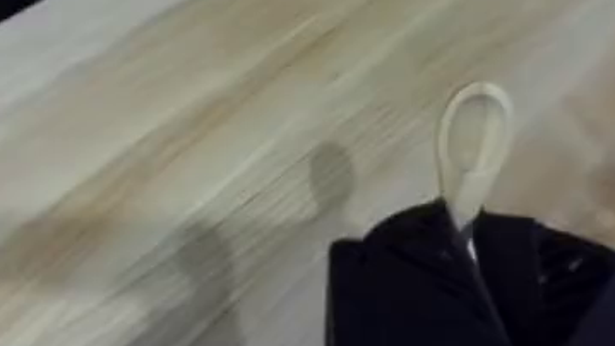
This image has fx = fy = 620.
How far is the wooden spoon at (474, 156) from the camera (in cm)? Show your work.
True size ≈ 2.2 cm
Edges: (436, 139), (500, 168)
Size in pixels = √((500 - 436)² + (168 - 139)²) = 70 px
Distance = focal length × true size / size in pixels = 620 × 2.2 / 70 = 19.5 cm
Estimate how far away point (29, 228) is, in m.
0.286
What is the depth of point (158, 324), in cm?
29.2
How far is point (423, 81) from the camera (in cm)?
37.3
